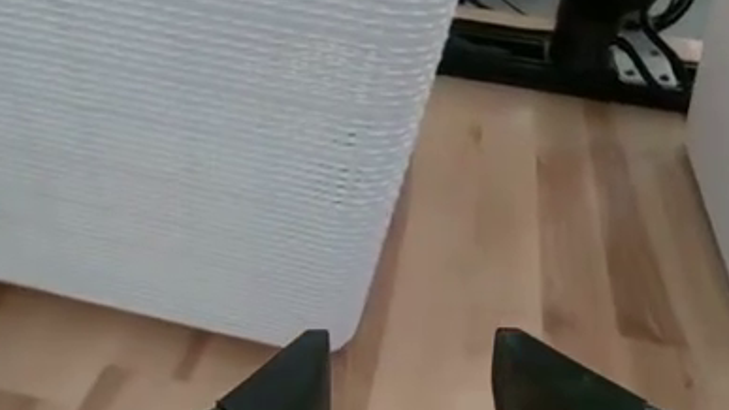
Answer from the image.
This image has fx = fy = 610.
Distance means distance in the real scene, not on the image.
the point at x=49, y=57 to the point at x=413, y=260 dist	23.6 cm.
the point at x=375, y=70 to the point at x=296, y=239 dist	8.3 cm.
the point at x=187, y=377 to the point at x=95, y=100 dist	14.7 cm.
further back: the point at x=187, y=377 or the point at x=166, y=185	The point at x=187, y=377.
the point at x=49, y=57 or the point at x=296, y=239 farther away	The point at x=296, y=239.
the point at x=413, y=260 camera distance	38.2 cm.
